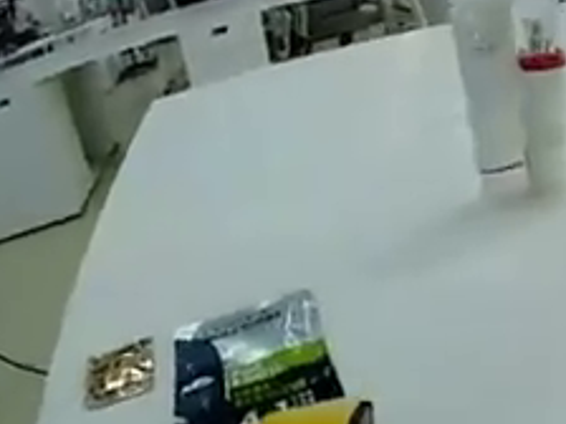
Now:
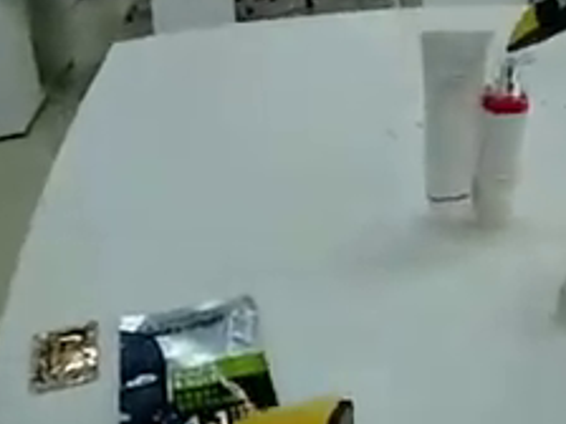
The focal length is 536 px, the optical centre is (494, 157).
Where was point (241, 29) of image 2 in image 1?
[276, 69]
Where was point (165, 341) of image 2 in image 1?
[222, 344]
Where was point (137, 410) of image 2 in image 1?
[193, 412]
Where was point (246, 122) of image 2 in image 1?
[290, 142]
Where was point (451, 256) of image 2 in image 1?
[510, 224]
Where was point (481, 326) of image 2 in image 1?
[550, 284]
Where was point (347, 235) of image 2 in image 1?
[402, 222]
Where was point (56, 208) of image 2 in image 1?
[107, 244]
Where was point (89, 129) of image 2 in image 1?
[136, 175]
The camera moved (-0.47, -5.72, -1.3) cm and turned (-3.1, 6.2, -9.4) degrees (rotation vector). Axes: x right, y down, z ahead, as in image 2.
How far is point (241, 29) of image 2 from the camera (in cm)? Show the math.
Match in image 1: (276, 69)
Lens distortion: too large to triangulate
Estimated depth: about 98.6 cm
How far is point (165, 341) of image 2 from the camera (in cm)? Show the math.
Match in image 1: (222, 344)
Lens distortion: too large to triangulate
Estimated depth: about 32.6 cm
